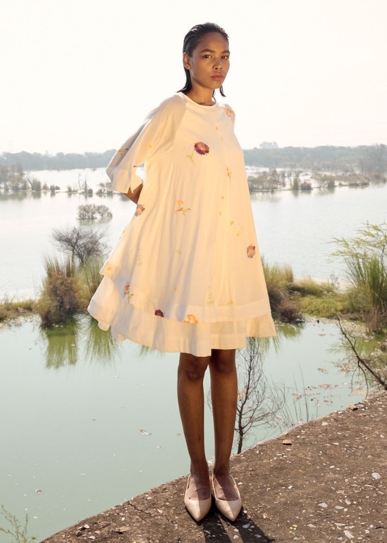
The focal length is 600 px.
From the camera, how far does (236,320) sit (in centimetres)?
146

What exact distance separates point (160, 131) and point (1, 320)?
19.8ft

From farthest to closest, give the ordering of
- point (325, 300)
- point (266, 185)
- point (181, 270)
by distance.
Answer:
point (266, 185) > point (325, 300) > point (181, 270)

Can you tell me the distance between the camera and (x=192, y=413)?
1474 mm

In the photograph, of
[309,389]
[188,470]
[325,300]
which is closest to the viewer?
[188,470]

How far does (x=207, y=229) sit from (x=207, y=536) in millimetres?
726

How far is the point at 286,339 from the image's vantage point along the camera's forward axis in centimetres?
638

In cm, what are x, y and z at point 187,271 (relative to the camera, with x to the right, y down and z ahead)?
(-1, 0, 141)

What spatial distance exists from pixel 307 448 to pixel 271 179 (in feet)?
38.7

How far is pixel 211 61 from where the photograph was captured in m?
1.41

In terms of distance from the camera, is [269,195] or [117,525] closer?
[117,525]

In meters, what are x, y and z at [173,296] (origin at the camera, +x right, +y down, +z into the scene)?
(-0.05, 0.06, 1.42)

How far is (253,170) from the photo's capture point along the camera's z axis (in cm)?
1268

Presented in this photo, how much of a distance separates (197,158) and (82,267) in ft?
21.9

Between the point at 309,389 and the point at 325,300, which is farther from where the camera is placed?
the point at 325,300

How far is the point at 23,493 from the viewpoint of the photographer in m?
3.60

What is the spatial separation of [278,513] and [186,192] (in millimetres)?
843

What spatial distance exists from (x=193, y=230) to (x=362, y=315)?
5620 mm

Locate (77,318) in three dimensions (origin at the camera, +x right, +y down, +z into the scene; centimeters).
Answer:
(-136, 55, 711)

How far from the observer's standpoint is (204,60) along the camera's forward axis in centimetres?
141

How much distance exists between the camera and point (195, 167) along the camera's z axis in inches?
55.5

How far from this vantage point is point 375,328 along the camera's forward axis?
6344 millimetres

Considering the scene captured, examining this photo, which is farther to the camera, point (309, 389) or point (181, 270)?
point (309, 389)
